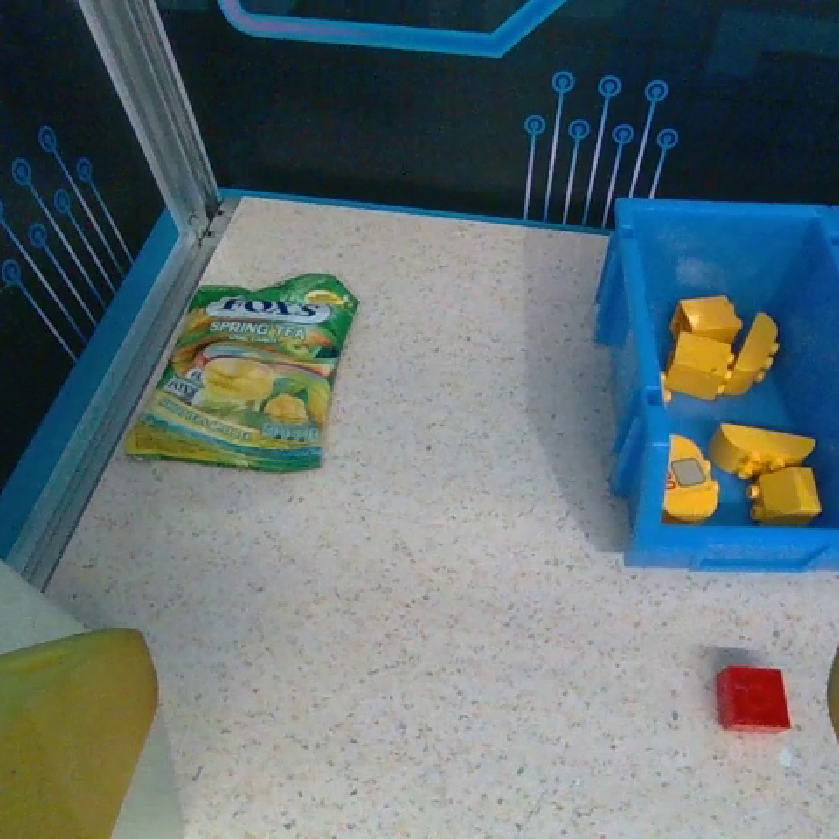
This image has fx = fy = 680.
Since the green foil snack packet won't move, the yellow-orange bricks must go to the left in the image to meet it.
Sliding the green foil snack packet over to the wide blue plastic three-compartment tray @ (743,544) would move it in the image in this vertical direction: down.
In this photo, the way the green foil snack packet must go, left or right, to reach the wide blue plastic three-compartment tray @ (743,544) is right.
